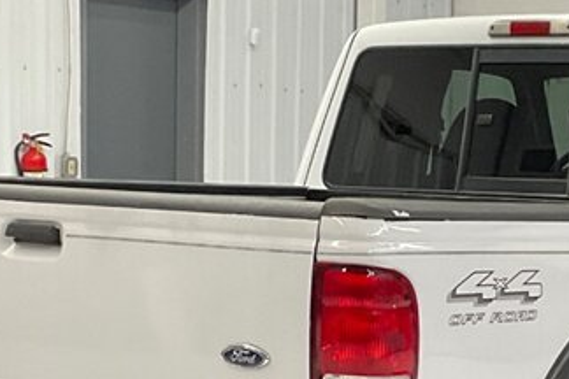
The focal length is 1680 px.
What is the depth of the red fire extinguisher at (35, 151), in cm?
887.5
